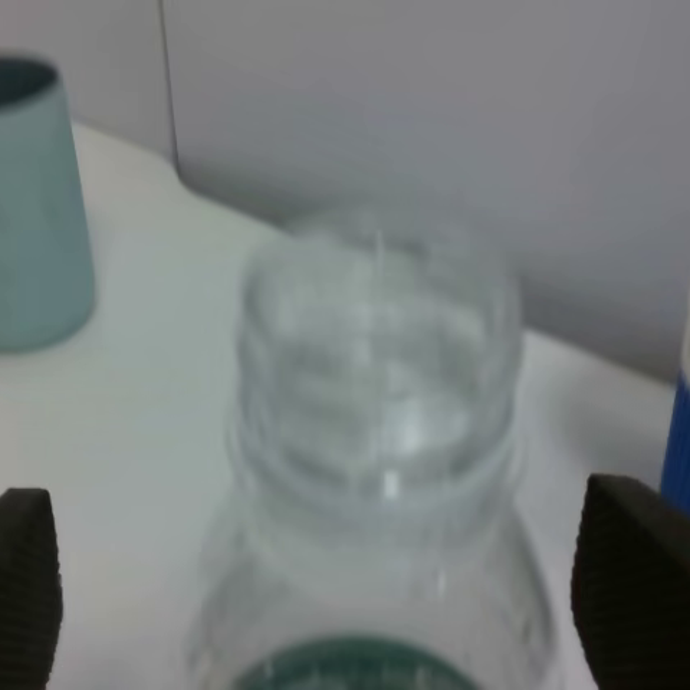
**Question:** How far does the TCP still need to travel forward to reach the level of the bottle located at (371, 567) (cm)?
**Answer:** 13.0

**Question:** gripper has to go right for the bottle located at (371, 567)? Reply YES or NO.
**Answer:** YES

